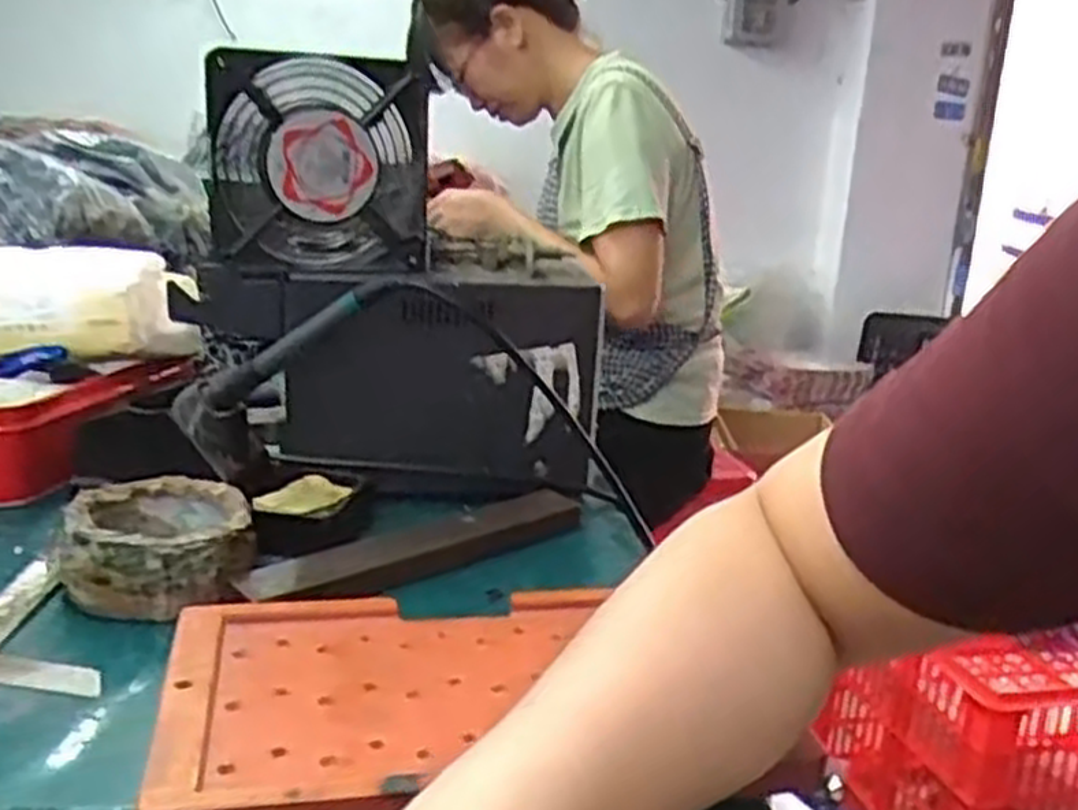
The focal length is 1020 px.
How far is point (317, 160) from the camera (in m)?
0.58
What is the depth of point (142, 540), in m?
0.49
